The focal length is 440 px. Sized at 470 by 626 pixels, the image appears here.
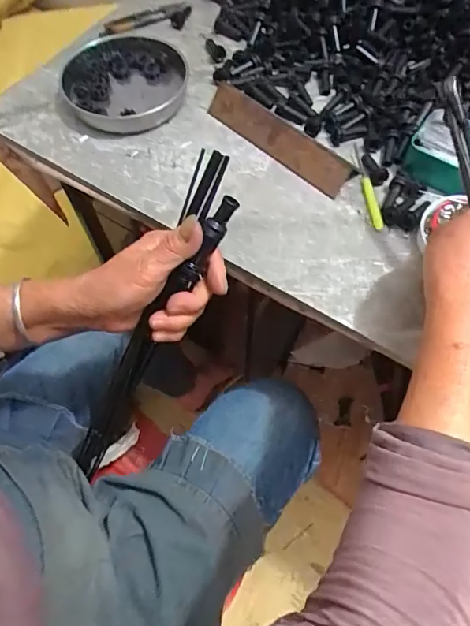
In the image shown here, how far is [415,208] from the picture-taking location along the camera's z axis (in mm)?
440

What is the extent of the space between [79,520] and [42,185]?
1.577ft

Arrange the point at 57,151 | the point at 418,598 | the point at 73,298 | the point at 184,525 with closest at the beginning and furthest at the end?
the point at 418,598 < the point at 73,298 < the point at 184,525 < the point at 57,151

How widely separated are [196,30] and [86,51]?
6.25 inches

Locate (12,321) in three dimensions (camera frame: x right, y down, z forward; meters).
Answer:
(-0.183, 0.007, 0.366)

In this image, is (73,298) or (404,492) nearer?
(404,492)

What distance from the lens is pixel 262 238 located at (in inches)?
17.13

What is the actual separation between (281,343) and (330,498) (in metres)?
0.380

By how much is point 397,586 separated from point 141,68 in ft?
1.927

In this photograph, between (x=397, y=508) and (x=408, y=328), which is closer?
(x=397, y=508)

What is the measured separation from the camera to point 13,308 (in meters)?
0.363

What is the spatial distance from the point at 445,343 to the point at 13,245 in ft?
3.281

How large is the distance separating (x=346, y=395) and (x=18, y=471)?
35.44 inches

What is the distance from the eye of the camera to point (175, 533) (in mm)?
435

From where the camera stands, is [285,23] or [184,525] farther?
[285,23]

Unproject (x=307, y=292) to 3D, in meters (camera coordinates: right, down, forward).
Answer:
(0.066, -0.018, 0.403)

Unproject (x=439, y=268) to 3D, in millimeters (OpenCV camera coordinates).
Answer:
(138, -30, 298)

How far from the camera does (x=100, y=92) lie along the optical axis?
0.531 meters

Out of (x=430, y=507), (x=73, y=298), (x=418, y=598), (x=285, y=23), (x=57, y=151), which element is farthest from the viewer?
(x=285, y=23)

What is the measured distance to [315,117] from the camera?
0.495m

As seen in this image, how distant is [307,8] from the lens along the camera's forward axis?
560mm

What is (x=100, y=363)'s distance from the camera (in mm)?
628

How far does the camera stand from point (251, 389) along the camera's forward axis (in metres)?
0.551
